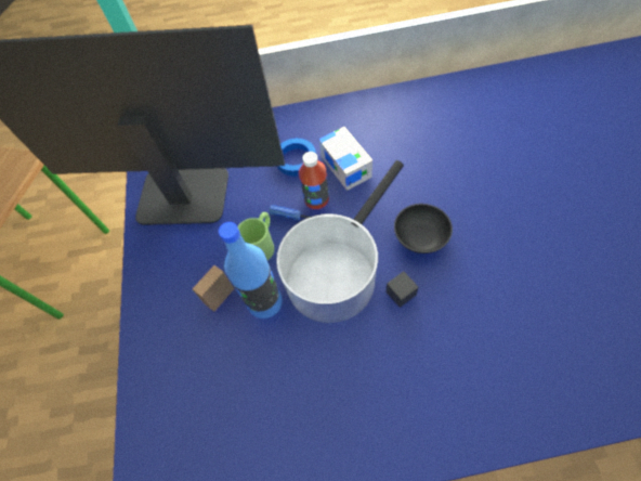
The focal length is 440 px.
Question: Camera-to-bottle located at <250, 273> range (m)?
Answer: approx. 0.772 m

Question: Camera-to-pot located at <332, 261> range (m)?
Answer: approx. 0.990 m

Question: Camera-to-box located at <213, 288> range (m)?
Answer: approx. 0.906 m

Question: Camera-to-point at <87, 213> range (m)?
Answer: approx. 1.706 m

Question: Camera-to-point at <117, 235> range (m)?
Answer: approx. 1.827 m

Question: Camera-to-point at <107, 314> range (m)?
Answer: approx. 1.649 m

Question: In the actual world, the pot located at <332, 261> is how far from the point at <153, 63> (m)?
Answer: approx. 0.526 m

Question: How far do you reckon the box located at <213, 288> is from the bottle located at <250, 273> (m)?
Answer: approx. 0.171 m

